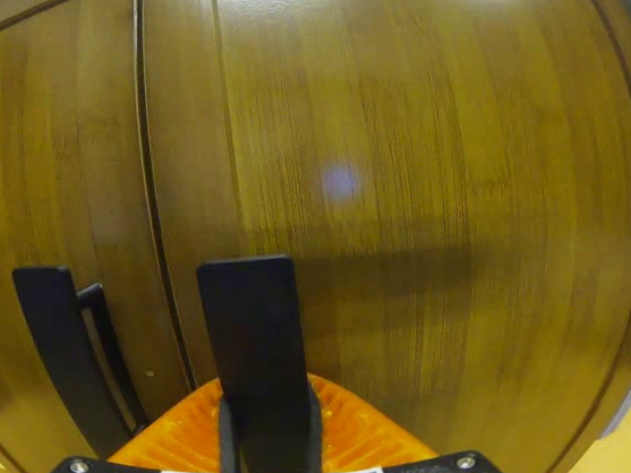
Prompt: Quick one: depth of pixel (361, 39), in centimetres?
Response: 13.2

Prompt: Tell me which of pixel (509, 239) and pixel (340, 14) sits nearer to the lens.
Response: pixel (340, 14)

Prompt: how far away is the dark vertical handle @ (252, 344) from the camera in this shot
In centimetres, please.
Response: 11.3

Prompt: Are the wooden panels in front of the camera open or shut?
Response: The wooden panels are shut.

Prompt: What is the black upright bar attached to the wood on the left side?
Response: A handle

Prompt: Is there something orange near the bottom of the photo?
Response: Yes, there is.

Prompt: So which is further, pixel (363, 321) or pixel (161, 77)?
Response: pixel (363, 321)

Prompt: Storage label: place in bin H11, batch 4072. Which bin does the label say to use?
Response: Bin H11

